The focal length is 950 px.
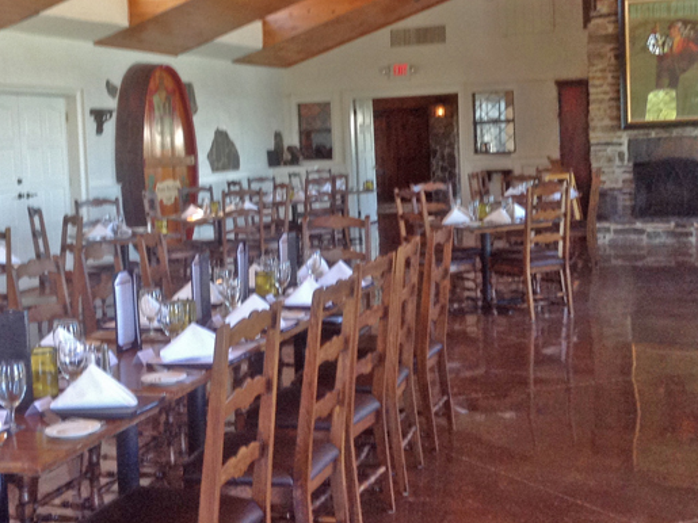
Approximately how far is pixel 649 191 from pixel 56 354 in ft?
38.1

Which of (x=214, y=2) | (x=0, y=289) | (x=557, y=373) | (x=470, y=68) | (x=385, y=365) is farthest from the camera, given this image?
(x=470, y=68)

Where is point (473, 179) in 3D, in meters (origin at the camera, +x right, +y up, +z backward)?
(1.42, 0.95, -11.05)

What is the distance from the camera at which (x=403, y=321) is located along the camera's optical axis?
4.15 meters

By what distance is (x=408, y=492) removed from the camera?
407 cm

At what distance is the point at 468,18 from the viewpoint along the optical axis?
48.3 ft

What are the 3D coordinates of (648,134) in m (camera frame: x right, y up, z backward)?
(3.98, 1.70, -12.97)

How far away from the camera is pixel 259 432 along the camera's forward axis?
2.63 m

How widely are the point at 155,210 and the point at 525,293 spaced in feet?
12.8

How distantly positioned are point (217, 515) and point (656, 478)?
2.37 meters

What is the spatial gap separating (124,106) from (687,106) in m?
7.29

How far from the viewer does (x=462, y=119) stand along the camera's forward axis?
14987 mm

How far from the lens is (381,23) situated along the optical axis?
14.9 m

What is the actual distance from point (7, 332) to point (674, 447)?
3.15 metres

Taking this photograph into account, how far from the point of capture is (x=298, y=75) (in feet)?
51.4

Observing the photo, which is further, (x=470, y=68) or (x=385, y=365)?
(x=470, y=68)

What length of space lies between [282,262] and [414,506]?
1.16 metres

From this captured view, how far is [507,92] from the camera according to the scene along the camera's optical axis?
14.8m

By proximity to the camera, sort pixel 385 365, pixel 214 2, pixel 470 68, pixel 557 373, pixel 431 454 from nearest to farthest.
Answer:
pixel 385 365
pixel 431 454
pixel 557 373
pixel 214 2
pixel 470 68

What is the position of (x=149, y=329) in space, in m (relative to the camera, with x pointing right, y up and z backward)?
(-0.78, -0.27, -3.70)

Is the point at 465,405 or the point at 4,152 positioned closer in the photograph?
the point at 465,405

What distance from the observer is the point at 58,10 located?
8.91 metres

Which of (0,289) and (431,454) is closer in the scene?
(431,454)
